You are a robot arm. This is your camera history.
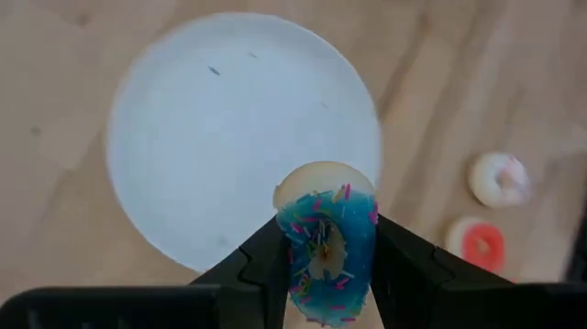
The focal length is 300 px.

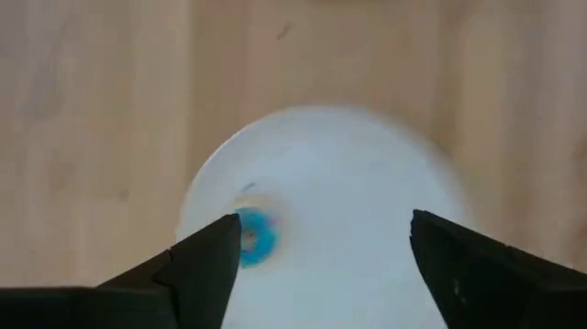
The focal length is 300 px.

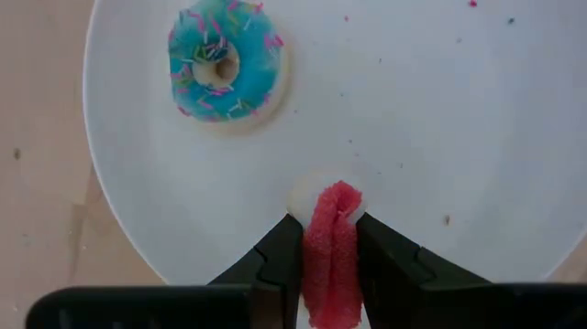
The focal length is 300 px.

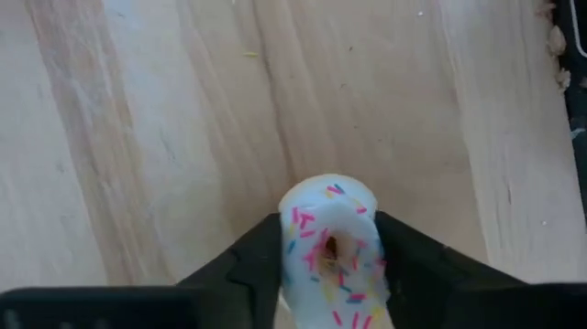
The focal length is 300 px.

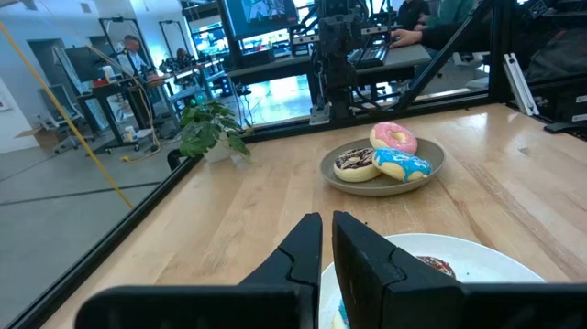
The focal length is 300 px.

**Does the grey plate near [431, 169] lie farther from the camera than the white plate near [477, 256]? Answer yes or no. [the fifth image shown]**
yes

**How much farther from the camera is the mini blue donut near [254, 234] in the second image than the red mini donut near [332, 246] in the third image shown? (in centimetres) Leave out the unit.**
12.4

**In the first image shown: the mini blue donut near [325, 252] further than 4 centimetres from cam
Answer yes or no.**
yes

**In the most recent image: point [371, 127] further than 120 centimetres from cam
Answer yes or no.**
no

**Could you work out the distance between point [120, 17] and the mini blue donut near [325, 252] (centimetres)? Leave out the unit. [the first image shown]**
24.8

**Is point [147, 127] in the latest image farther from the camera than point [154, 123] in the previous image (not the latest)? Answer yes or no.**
yes

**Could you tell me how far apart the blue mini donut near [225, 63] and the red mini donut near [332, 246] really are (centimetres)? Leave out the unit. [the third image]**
8.1

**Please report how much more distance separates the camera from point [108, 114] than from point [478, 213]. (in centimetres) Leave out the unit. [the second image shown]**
3.2

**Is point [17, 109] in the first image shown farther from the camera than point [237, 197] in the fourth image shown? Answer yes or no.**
yes

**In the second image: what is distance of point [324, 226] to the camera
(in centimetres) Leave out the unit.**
21.6

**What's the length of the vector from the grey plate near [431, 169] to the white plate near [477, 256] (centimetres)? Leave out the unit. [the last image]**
18.8

